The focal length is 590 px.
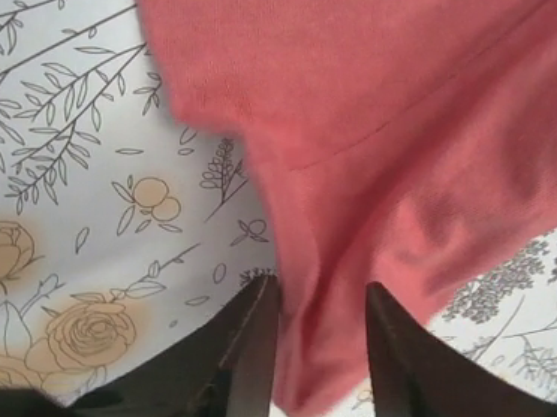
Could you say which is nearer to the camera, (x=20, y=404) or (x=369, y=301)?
(x=20, y=404)

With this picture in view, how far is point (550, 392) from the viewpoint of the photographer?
0.954 feet

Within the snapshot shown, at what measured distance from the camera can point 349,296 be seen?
171 millimetres

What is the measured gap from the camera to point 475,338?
25.3 cm

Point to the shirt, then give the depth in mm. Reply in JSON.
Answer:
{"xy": [454, 54], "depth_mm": 185}

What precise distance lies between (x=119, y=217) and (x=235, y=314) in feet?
0.250

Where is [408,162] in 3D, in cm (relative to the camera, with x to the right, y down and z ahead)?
(4.1, -1.5, 18.3)

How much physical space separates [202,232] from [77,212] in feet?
0.124

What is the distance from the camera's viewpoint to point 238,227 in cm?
19.2

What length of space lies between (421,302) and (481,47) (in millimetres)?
85

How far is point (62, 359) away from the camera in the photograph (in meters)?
0.192

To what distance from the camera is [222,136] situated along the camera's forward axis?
17.7 centimetres

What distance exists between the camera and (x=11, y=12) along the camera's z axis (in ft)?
0.483

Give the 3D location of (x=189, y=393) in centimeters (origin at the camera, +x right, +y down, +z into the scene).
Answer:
(-1.2, 2.4, 7.7)

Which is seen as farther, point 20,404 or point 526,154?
point 526,154

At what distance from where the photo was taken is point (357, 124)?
185mm

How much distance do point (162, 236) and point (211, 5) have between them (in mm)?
71
